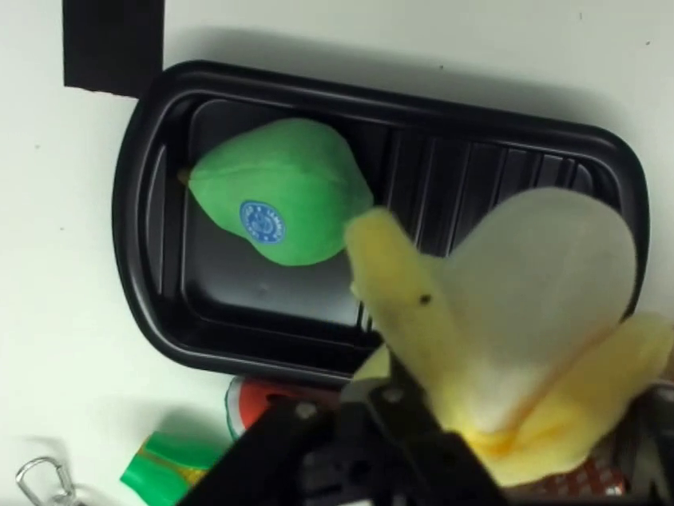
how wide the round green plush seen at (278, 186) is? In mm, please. 68
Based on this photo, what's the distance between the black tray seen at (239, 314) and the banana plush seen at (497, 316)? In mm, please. 216
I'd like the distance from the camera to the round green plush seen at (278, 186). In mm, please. 244
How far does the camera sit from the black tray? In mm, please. 330
